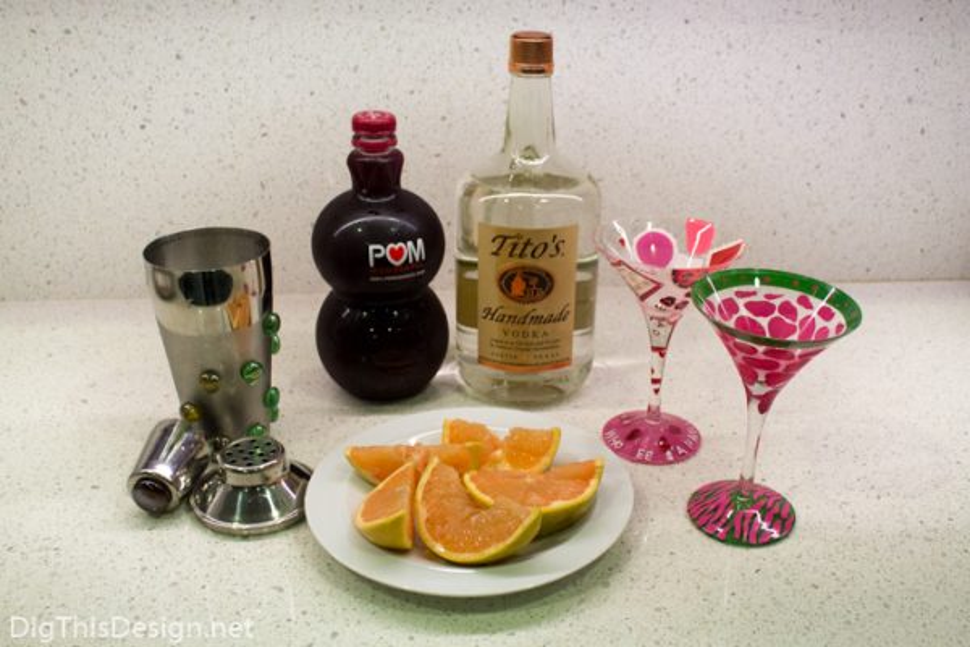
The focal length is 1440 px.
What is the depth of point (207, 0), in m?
1.305
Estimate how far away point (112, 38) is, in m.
1.319
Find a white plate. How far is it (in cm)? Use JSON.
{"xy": [464, 579], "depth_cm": 97.0}
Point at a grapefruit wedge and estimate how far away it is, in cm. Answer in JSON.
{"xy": [542, 490], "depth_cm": 103.1}
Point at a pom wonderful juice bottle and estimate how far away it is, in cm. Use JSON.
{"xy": [380, 275], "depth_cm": 116.5}
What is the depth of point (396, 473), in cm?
104.8
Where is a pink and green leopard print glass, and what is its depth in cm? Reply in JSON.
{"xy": [765, 366], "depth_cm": 100.0}
